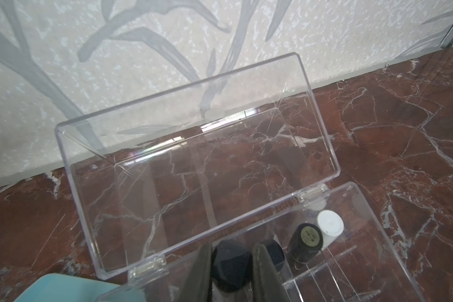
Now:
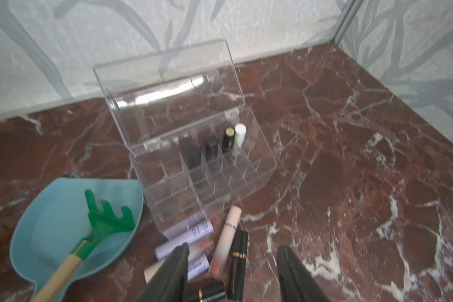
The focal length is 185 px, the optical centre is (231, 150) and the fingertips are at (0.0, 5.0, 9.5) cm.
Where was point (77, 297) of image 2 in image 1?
out of view
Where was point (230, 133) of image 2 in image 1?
[311, 242]
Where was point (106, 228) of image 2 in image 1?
out of view
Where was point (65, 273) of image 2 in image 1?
out of view
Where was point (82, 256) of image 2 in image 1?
out of view
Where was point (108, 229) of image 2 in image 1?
out of view
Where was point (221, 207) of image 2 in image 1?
out of view
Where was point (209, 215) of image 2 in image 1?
out of view
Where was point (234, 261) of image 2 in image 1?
out of view
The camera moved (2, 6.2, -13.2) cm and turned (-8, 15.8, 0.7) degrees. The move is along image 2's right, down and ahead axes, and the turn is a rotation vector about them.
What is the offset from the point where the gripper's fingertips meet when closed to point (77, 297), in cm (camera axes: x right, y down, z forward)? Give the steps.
Match in image 1: out of view, so can't triangulate
Depth ≈ 22.4 cm
Right of the camera ≈ -18.7 cm
Down from the camera ≈ 16.8 cm
From the fingertips = (right, down, depth) − fingertips = (-18.7, 16.8, 22.4) − (0.0, 5.0, 9.5) = (-18.7, 11.8, 12.9) cm
If I closed now, would that point be between the fingertips? no
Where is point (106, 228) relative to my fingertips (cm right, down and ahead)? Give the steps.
Match in image 1: out of view, so can't triangulate
Depth ≈ 25.5 cm
Right of the camera ≈ -17.4 cm
Down from the camera ≈ 10.1 cm
From the fingertips = (right, down, depth) − fingertips = (-17.4, 10.1, 25.5) − (0.0, 5.0, 9.5) = (-17.4, 5.1, 16.0) cm
If I closed now, would that point be between the fingertips? no
